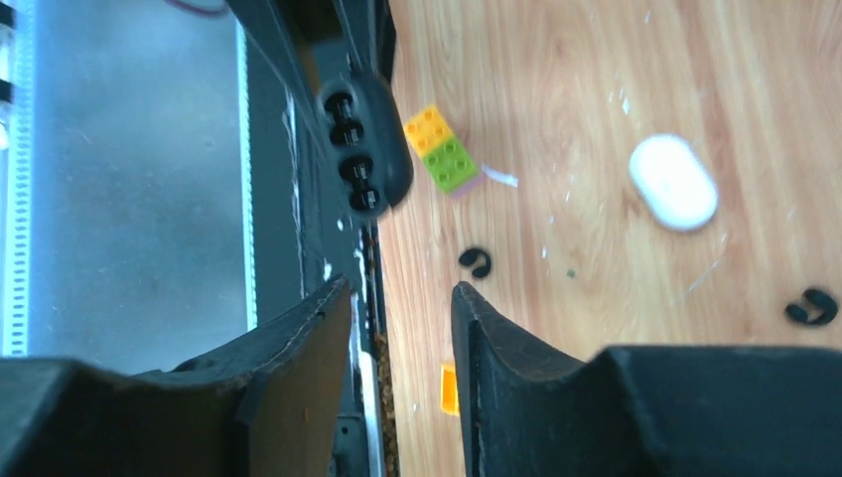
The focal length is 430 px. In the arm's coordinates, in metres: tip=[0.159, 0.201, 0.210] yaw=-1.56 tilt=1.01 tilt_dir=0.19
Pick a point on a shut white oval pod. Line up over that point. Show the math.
Shut white oval pod: at (673, 182)
Going straight down, the gripper lands at: (484, 285)
Offset right in the image ≈ 0.133 m
Offset up in the image ≈ 0.068 m
Image right, in the arm's axes = (cos(yaw), sin(yaw)) = (cos(-1.56), sin(-1.56)) = (0.011, -1.000)
Image up, in the arm's axes = (-sin(yaw), cos(yaw)) = (1.000, 0.011)
Move = offset right × image right + offset up × image up = 0.133 × (0.011, -1.000) + 0.068 × (1.000, 0.011) = (0.069, -0.132) m
Target = tip + move = (0.159, 0.201) + (0.069, -0.132) = (0.228, 0.069) m
Distance to move = √(0.069² + (-0.132)²) = 0.149 m
Already lined up (within 0.02 m)? 0.149 ≥ 0.02, so no
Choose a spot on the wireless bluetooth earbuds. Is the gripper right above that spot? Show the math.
Wireless bluetooth earbuds: at (473, 257)
Going straight down, the gripper lands at: (484, 285)
Offset right in the image ≈ -0.007 m
Offset up in the image ≈ 0.021 m
Image right, in the arm's axes = (cos(yaw), sin(yaw)) = (cos(-1.56), sin(-1.56)) = (0.011, -1.000)
Image up, in the arm's axes = (-sin(yaw), cos(yaw)) = (1.000, 0.011)
Move = offset right × image right + offset up × image up = -0.007 × (0.011, -1.000) + 0.021 × (1.000, 0.011) = (0.021, 0.007) m
Target = tip + move = (0.159, 0.201) + (0.021, 0.007) = (0.180, 0.208) m
Distance to move = √(0.021² + 0.007²) = 0.022 m
Lined up (within 0.02 m)? 0.022 ≥ 0.02, so no
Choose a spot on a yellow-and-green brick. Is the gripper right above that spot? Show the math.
Yellow-and-green brick: at (444, 149)
Going straight down, the gripper lands at: (484, 285)
Offset right in the image ≈ -0.021 m
Offset up in the image ≈ 0.101 m
Image right, in the arm's axes = (cos(yaw), sin(yaw)) = (cos(-1.56), sin(-1.56)) = (0.011, -1.000)
Image up, in the arm's axes = (-sin(yaw), cos(yaw)) = (1.000, 0.011)
Move = offset right × image right + offset up × image up = -0.021 × (0.011, -1.000) + 0.101 × (1.000, 0.011) = (0.101, 0.022) m
Target = tip + move = (0.159, 0.201) + (0.101, 0.022) = (0.260, 0.223) m
Distance to move = √(0.101² + 0.022²) = 0.103 m
Lined up (within 0.02 m)? 0.103 ≥ 0.02, so no
